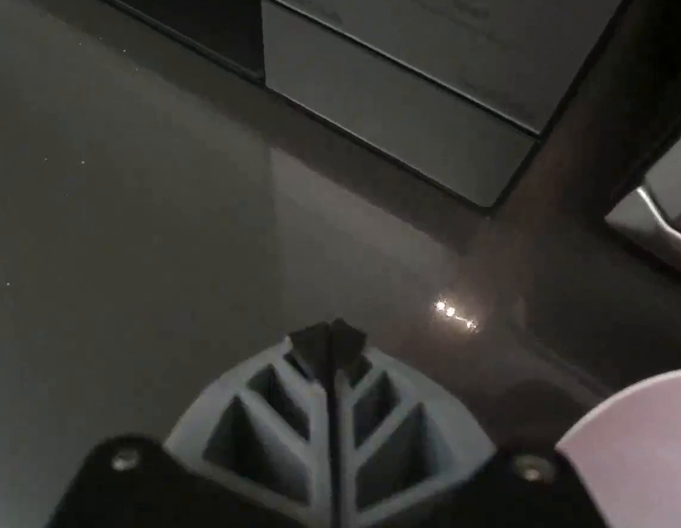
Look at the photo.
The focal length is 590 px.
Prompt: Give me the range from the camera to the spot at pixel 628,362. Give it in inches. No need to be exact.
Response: ~7 inches

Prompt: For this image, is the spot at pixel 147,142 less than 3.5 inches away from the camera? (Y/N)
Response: N

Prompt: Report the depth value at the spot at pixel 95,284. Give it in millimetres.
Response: ~178 millimetres

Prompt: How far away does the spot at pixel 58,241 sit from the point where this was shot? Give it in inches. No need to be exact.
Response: ~7 inches

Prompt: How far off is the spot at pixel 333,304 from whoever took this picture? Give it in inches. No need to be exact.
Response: ~7 inches

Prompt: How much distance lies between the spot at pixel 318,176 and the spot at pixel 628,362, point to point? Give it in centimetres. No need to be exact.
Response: ~12 centimetres

